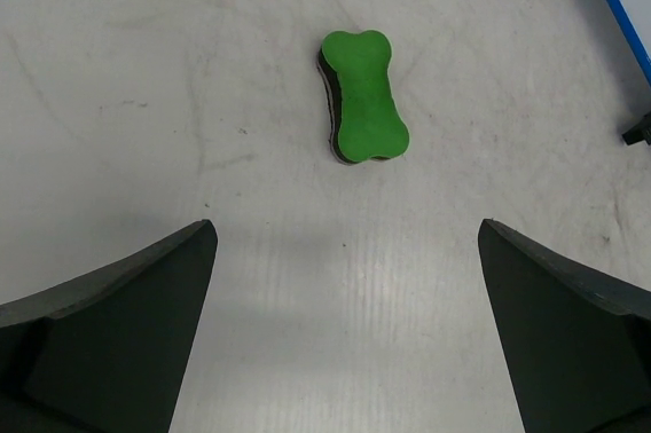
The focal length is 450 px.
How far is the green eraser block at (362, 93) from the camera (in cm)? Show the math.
True size ≈ 7.0 cm
Endpoints: (352, 33), (373, 159)
Size in the image = sqrt((373 - 352)^2 + (159 - 33)^2) = 128 px
Distance from the camera = focal length * true size / size in the image = 450 * 7.0 / 128 = 24.6 cm
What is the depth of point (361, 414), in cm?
23.4
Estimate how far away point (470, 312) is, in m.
0.26
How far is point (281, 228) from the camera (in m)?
0.24
